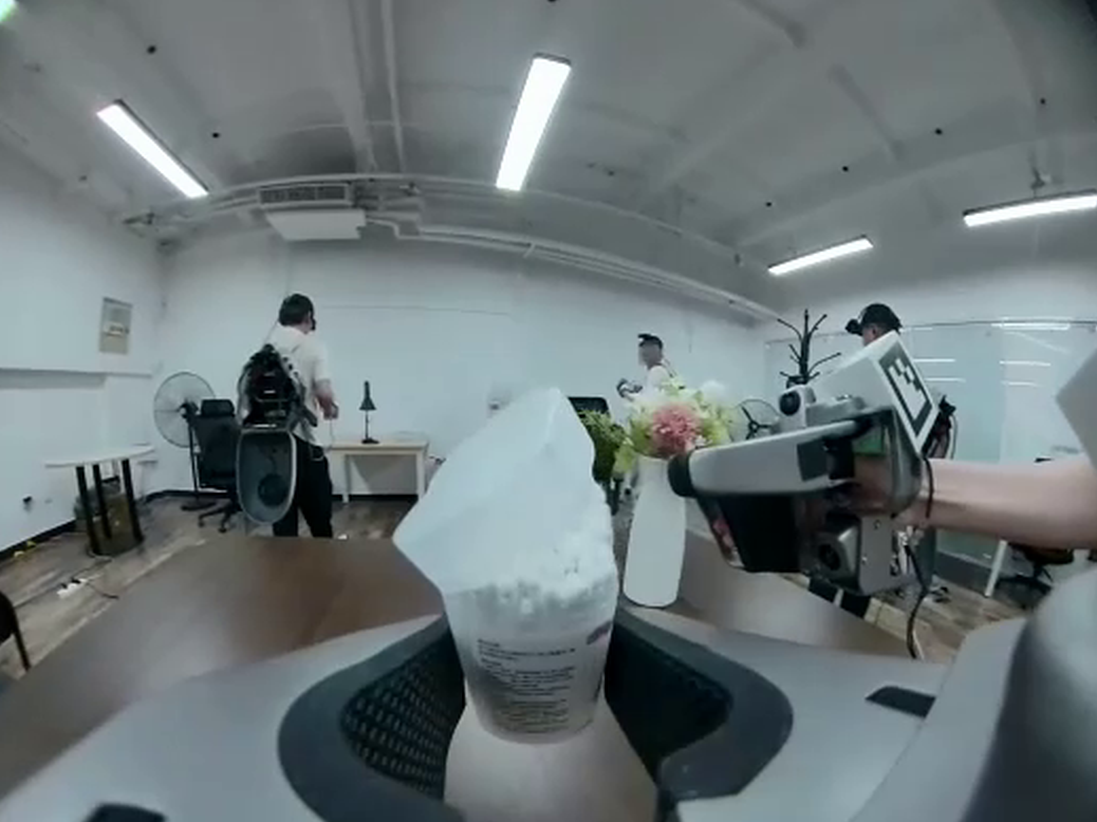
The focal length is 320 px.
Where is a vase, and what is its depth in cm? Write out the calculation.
Pixel: (656, 552)
Endpoints: (631, 529), (684, 536)
Apparent span = sqrt((684 - 631)^2 + (536 - 529)^2) = 53 px
Physical span: about 7.9 cm
Distance = focal length * physical span / apparent span = 320 * 7.9 / 53 = 47.7 cm
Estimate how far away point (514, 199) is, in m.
2.88
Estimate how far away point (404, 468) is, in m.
3.18
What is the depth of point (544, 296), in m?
3.33
